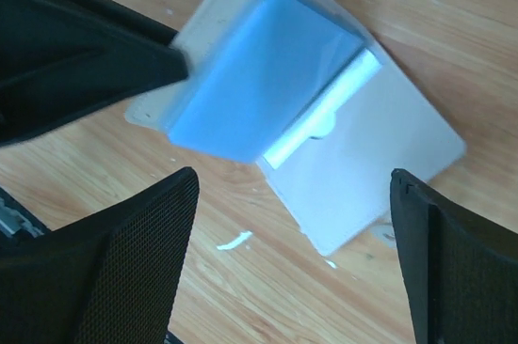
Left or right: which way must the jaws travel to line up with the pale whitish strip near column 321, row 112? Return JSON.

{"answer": "right"}

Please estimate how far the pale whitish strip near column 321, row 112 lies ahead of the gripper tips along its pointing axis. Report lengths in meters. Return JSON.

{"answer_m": 0.068}

